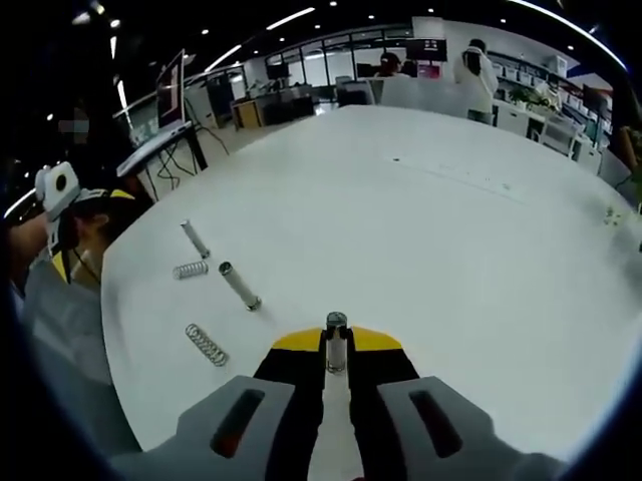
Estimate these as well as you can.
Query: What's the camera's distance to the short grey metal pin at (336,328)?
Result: 0.107m
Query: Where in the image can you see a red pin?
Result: not in the image
